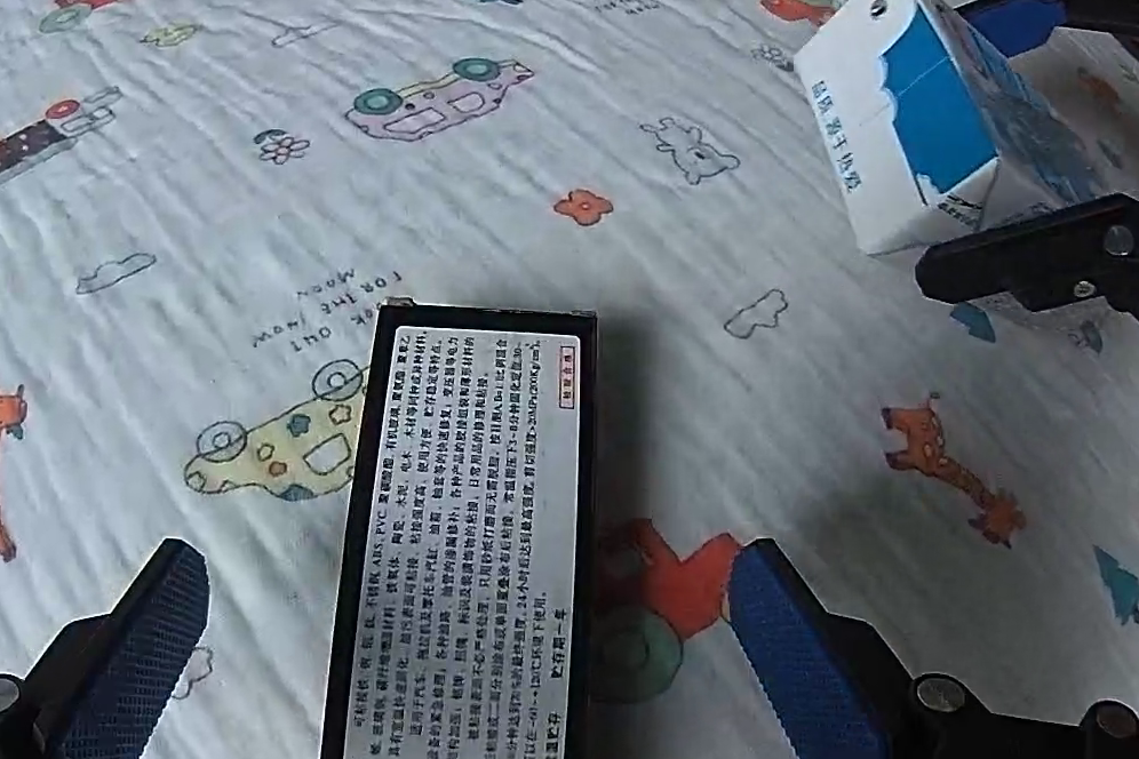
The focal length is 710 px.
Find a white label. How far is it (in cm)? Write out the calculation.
Position in the image: (452, 623)
Endpoints: (362, 582), (572, 598)
Size in pixels = √((572 − 362)² + (598 − 582)²) = 211 px
True size ≈ 3.6 cm
Depth = focal length × true size / size in pixels = 710 × 3.6 / 211 = 12.1 cm
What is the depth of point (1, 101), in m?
0.200
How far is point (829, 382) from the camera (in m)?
0.159
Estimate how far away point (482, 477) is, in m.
0.125
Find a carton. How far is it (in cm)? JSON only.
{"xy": [934, 119], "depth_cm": 11.6}
